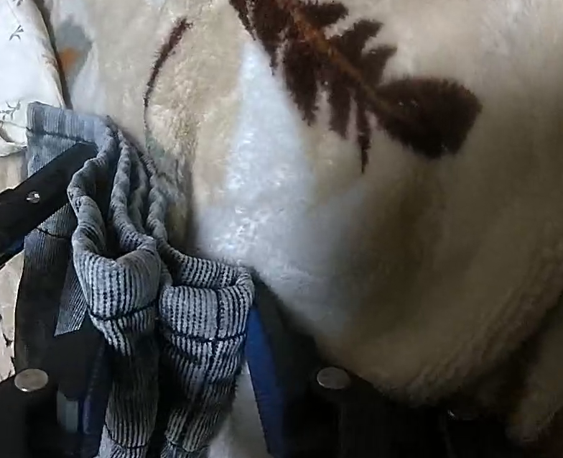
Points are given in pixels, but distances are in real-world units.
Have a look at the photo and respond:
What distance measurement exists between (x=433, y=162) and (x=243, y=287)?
0.059 m

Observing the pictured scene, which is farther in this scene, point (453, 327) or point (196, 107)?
point (196, 107)

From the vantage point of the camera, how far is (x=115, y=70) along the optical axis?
17.8 cm

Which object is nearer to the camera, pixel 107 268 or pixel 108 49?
pixel 107 268

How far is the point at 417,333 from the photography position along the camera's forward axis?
0.288 feet

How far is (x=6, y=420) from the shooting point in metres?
0.061

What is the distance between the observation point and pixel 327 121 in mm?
103

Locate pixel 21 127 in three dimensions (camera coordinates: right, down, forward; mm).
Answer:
(-159, -62, 232)

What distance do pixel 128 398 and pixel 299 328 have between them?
5.1cm

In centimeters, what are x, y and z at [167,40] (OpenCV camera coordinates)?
(-3.6, -6.3, 13.3)

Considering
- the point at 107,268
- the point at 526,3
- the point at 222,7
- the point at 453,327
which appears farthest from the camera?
the point at 222,7

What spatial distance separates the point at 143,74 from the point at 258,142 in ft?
0.231

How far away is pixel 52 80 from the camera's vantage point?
0.212m

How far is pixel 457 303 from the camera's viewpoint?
81mm

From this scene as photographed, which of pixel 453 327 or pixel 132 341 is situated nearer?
pixel 453 327

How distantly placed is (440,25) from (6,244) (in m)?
0.139

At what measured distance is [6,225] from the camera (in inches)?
4.95

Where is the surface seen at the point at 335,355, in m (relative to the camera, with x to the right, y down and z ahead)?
(0.014, 0.030, 0.102)

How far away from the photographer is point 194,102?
0.437 feet

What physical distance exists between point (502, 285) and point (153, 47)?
0.439 ft

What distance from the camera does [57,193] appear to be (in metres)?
0.146

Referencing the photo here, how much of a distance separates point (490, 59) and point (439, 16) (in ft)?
0.049

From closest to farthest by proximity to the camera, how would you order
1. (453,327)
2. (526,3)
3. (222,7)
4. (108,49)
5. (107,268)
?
(526,3) → (453,327) → (107,268) → (222,7) → (108,49)
